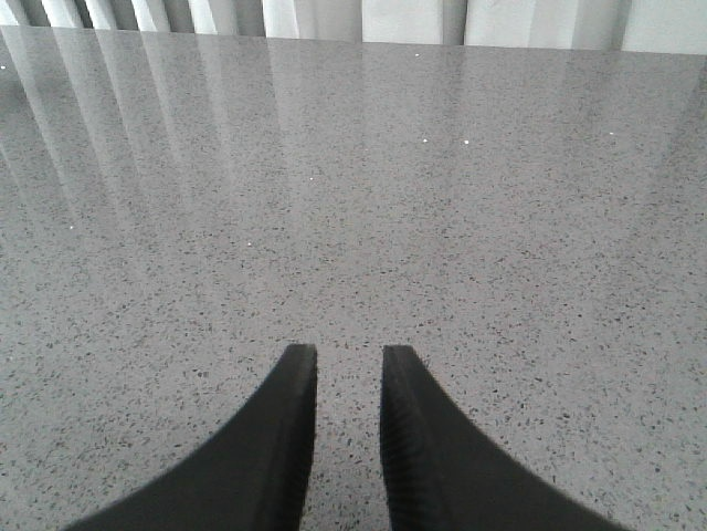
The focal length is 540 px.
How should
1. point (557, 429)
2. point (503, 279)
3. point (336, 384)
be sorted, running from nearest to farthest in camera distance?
point (557, 429) < point (336, 384) < point (503, 279)

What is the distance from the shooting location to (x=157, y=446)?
272 mm

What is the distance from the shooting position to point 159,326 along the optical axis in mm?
333

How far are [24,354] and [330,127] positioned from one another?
0.311 meters

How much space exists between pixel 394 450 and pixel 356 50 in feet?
2.014

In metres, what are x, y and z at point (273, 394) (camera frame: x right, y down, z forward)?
(-0.014, 0.024, 0.093)

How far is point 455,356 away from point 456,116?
0.935ft

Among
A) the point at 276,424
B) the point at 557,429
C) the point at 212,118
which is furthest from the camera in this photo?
the point at 212,118

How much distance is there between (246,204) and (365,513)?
0.835 ft

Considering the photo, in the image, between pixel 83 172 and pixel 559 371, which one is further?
pixel 83 172

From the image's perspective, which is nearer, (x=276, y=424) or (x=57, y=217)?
(x=276, y=424)

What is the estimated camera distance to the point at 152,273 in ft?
1.211

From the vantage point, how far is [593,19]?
604mm

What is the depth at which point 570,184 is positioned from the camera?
42.6cm

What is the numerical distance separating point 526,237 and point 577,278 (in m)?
0.048

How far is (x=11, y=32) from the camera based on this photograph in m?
0.756

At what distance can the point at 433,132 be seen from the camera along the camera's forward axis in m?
0.497

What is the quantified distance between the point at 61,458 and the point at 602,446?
0.265 m

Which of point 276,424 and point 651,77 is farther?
point 651,77

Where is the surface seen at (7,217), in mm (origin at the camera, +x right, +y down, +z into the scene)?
(-273, -29, 425)

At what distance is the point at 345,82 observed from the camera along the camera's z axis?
0.585m

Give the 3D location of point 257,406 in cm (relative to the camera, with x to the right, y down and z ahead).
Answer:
(-1.6, 2.4, 8.7)

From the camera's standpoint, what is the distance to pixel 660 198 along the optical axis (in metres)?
0.408
